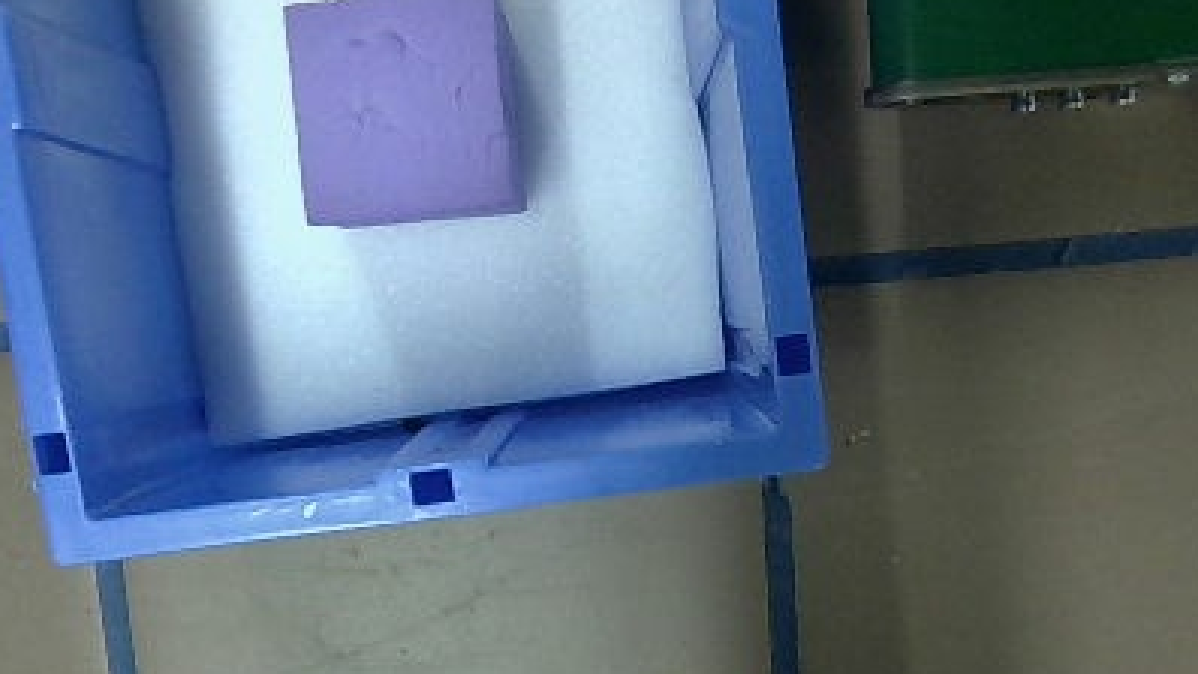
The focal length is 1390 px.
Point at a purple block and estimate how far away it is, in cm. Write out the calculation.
Position in the image: (404, 106)
Edges: (295, 118), (511, 97)
Size in pixels = √((511 - 295)² + (118 - 97)²) = 217 px
True size ≈ 6.2 cm
Distance from the camera = focal length × true size / size in pixels = 1390 × 6.2 / 217 = 39.7 cm
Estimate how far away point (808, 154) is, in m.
0.480
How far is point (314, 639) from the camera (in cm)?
51.5
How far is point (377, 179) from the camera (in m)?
0.399
